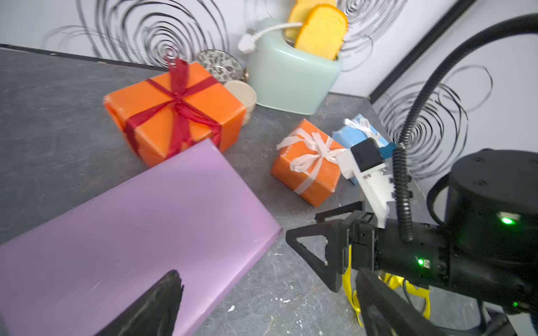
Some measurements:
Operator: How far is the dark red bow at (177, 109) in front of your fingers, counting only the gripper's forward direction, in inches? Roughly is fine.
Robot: 10 inches
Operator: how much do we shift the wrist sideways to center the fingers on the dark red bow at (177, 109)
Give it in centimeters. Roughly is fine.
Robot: Left 15 centimeters
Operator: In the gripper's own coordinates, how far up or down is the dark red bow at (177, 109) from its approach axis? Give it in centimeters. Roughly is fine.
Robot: Up 3 centimeters
